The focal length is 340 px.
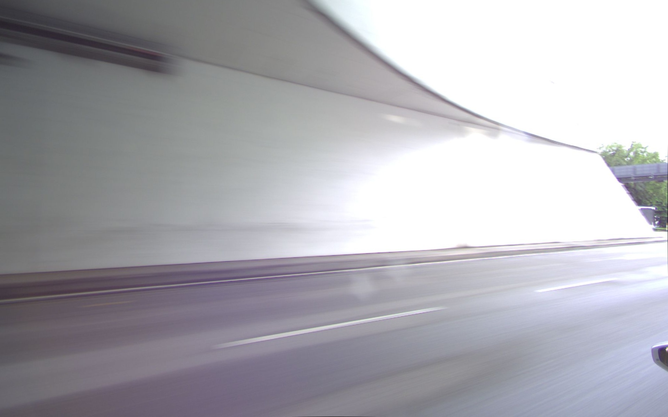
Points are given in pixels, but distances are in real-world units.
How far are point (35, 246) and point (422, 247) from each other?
31.0ft

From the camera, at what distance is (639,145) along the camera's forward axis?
54.2m

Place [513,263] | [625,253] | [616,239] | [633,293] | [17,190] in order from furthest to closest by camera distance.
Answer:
[616,239] > [625,253] > [513,263] > [17,190] > [633,293]

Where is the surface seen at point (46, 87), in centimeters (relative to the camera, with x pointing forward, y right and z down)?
(688, -582, -239)

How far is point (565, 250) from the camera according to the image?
12230 mm

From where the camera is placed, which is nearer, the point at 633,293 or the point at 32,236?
the point at 633,293

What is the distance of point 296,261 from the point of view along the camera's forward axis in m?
8.37

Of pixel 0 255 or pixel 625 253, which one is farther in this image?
pixel 625 253

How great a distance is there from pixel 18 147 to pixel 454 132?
41.9ft

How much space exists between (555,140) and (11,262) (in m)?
20.8

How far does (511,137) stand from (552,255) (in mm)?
6253

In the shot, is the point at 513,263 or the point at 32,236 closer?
the point at 32,236

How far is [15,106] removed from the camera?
21.6 ft

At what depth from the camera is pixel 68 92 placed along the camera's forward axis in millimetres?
7036

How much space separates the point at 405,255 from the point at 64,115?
8731mm

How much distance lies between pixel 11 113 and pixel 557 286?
10992 mm

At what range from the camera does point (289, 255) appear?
27.6ft

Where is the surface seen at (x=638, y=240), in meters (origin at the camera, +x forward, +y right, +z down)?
(18.09, 15.96, 1.49)

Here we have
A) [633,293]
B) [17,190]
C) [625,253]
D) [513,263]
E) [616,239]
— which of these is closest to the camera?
[633,293]

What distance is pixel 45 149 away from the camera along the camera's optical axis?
22.5 feet

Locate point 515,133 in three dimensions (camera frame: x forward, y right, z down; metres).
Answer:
(15.44, 8.05, -3.37)

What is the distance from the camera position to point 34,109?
676cm

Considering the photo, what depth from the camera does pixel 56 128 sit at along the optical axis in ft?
22.8
